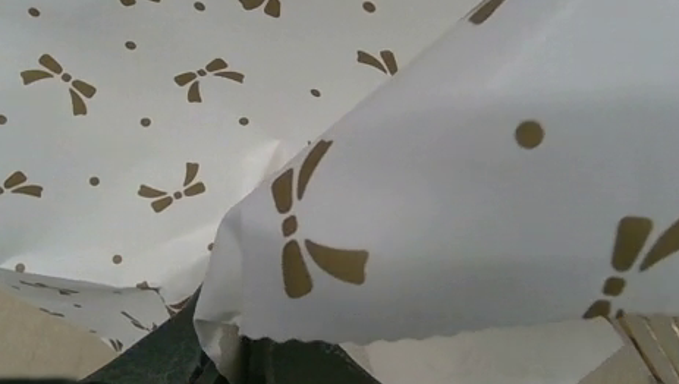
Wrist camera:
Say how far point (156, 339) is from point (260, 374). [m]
0.021 m
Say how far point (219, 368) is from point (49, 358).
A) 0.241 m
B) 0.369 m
A
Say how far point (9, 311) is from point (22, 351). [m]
0.020 m
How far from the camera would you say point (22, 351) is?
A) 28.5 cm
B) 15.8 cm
A
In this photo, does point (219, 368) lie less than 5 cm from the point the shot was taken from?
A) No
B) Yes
A
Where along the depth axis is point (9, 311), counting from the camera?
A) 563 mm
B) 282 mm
B
